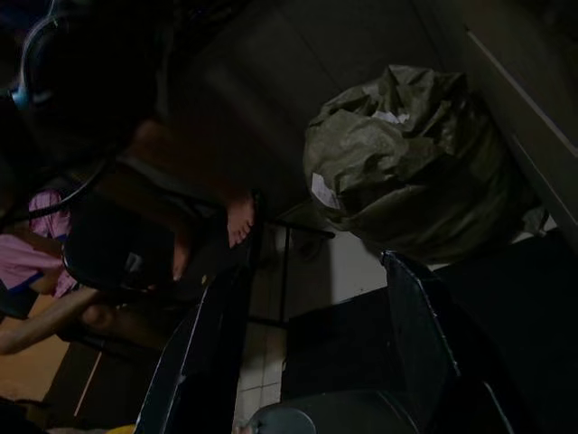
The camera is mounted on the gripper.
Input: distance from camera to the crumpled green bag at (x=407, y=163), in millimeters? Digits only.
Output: 813
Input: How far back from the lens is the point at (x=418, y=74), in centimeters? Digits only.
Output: 93.9
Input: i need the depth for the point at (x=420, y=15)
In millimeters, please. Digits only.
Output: 1029
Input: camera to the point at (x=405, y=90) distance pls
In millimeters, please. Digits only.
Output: 926
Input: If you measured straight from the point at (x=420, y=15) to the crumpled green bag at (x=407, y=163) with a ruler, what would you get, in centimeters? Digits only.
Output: 50.3
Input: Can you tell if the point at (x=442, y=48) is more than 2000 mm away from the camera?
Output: no
